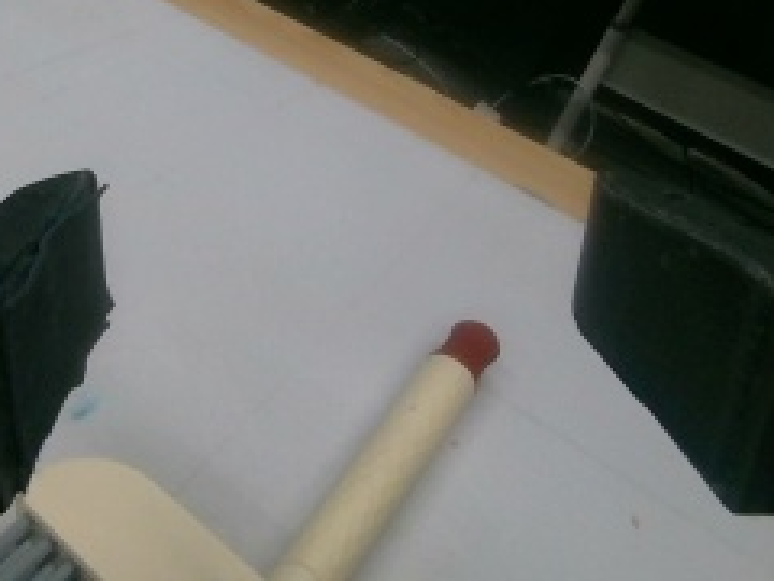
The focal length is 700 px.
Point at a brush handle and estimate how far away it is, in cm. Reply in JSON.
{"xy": [317, 547], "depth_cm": 21.2}
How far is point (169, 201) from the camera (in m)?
0.346
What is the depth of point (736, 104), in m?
1.418
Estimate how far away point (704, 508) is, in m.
0.270
